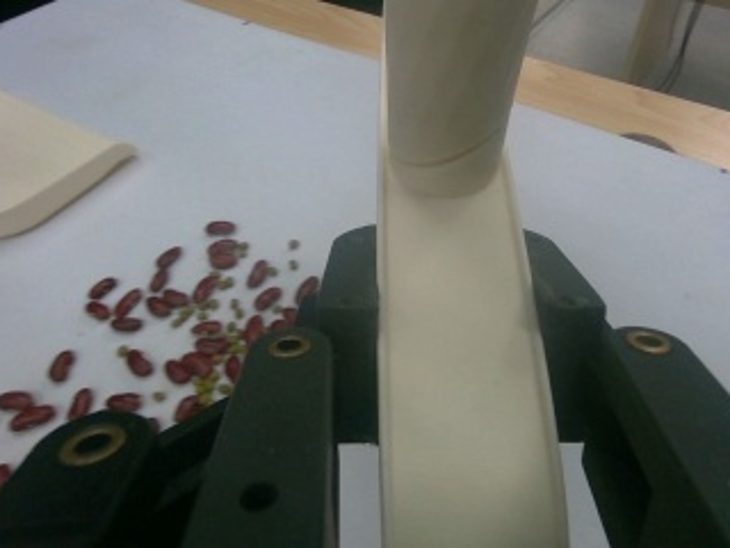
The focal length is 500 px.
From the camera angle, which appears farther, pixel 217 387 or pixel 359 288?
pixel 217 387

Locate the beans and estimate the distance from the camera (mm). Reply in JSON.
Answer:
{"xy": [163, 307], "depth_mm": 254}

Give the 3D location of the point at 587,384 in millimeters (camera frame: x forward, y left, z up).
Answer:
(77, -36, -18)

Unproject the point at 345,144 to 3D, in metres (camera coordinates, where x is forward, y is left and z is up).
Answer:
(0.327, 0.012, 0.085)

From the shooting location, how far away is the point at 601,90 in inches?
14.91

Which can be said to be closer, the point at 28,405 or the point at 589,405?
the point at 589,405

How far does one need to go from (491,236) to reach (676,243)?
0.217 meters

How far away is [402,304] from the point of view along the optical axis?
0.275 feet

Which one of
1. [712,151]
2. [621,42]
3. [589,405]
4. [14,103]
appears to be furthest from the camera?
[621,42]

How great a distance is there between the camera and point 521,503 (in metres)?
0.066

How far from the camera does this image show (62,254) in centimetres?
28.6

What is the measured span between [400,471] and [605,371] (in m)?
0.033

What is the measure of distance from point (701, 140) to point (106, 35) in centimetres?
49.7

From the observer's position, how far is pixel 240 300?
0.254 m

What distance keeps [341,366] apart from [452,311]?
0.80 inches

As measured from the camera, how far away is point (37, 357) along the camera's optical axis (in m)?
0.245

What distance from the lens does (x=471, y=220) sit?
9.1 centimetres

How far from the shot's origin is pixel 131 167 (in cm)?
33.1
